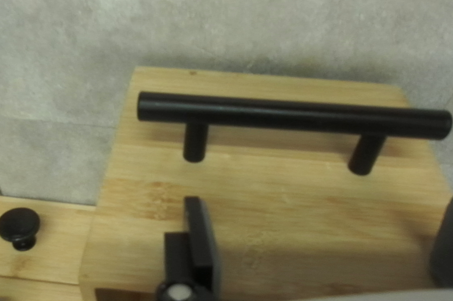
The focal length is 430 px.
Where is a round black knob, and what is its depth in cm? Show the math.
Location: (18, 225)
Edge pixels: (9, 241), (33, 210)
Size in pixels = sqrt((33 - 9)^2 + (241 - 210)^2) = 39 px
Real size: about 2.9 cm
Depth = focal length * real size / size in pixels = 430 * 2.9 / 39 = 32.0 cm
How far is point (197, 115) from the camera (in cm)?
17.4
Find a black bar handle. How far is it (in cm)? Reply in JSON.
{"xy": [290, 114], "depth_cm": 17.5}
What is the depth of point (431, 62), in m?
0.24
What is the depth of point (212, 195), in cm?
17.5
